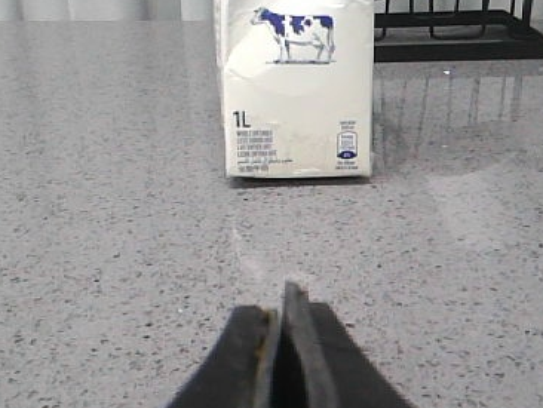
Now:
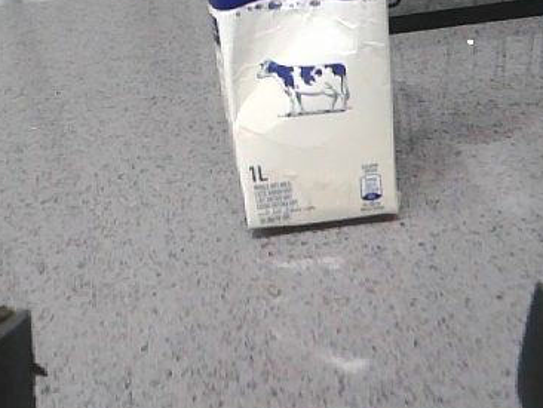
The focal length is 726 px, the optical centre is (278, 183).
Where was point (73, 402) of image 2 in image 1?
[41, 289]
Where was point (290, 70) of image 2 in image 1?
[281, 18]
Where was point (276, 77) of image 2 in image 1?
[268, 25]
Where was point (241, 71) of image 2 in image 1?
[236, 16]
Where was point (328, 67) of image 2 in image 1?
[317, 18]
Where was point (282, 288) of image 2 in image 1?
[255, 223]
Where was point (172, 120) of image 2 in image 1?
[161, 106]
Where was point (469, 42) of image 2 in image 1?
[446, 72]
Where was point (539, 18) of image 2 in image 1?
[511, 61]
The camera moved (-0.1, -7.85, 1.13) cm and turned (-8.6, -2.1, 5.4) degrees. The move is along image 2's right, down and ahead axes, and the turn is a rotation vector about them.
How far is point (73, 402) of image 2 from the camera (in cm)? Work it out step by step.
Match in image 1: (41, 289)
Lens distortion: small
With the camera's turn undone = (41, 289) rotated by (8.6, 2.1, -5.4) degrees = (79, 199)
Disparity in y = 199 - 402 = -203 px
Pixels from centre = 199 - 183 = 16 px
Depth = (focal length * move down - pixels from centre * move ahead) / disparity = (726 * (-7.85) - 16 * 1.13) / (-203) = (-5699.1 - 18.08) / (-203) = -5717.18 / (-203) = 28.2 cm
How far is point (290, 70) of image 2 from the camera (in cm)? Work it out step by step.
Match in image 1: (281, 18)
Lens distortion: small
With the camera's turn undone = (281, 18) rotated by (8.6, 2.1, -5.4) degrees = (287, -102)
Disparity in y = -102 - 70 = -172 px
Pixels from centre = -102 - 183 = -285 px
Depth = (focal length * move down - pixels from centre * move ahead) / disparity = (726 * (-7.85) - (-285) * 1.13) / (-172) = (-5699.1 - (-322.05)) / (-172) = -5377.05 / (-172) = 31.3 cm
